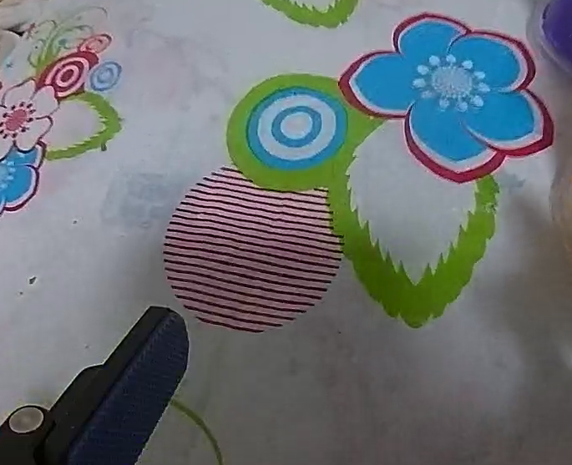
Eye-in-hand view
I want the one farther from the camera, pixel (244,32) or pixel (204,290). Pixel (244,32)
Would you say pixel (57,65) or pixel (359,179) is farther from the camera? Pixel (57,65)
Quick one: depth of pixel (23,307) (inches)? 6.2 in
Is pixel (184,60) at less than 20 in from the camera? Yep
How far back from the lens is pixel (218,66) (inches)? 8.2 in
